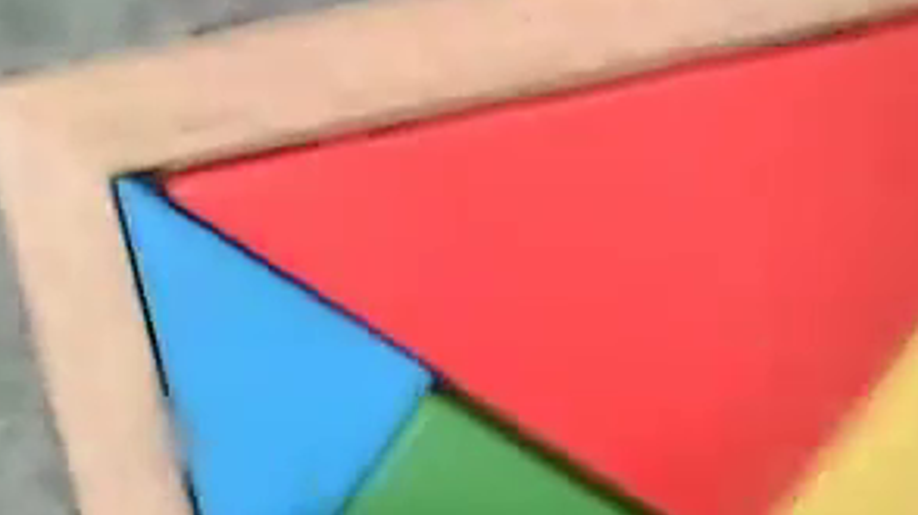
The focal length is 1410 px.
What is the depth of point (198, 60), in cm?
13.2
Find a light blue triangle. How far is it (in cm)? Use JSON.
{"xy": [288, 397], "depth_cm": 13.7}
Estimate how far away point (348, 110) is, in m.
0.133
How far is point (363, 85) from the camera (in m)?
0.133
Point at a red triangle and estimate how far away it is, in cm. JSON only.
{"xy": [669, 269], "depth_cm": 13.6}
